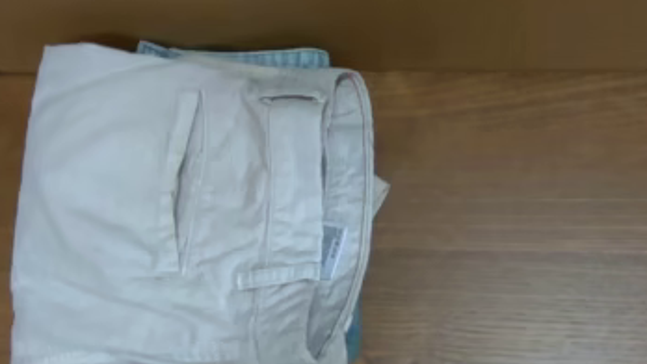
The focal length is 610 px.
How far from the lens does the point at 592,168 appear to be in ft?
1.605

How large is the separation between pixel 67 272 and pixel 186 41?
0.699ft

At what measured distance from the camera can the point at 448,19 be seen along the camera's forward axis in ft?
1.504

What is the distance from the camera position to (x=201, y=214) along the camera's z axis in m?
0.428

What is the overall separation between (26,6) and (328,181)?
10.93 inches

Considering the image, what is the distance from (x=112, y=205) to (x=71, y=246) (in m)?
0.039

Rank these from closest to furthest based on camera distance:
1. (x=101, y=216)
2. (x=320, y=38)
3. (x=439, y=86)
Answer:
1. (x=101, y=216)
2. (x=320, y=38)
3. (x=439, y=86)

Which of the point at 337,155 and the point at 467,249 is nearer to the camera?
the point at 337,155

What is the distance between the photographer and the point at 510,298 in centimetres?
46.0

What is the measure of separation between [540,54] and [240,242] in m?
0.291

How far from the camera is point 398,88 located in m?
0.543

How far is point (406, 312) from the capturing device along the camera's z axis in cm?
46.8

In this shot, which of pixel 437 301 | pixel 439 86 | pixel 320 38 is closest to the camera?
pixel 437 301

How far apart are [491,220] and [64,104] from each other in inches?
13.52

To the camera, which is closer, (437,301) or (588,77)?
(437,301)

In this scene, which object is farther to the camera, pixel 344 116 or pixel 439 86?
pixel 439 86

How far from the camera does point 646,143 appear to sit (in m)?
0.490

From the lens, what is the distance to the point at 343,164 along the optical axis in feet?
1.413

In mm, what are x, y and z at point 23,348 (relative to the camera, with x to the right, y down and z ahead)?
(-219, 122, 440)

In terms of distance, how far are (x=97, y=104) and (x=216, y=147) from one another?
9.7 cm

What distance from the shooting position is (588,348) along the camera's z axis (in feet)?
1.433

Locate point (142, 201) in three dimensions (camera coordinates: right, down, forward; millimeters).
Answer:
(-128, 15, 435)

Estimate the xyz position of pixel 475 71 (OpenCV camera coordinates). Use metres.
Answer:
(0.134, -0.097, 0.537)
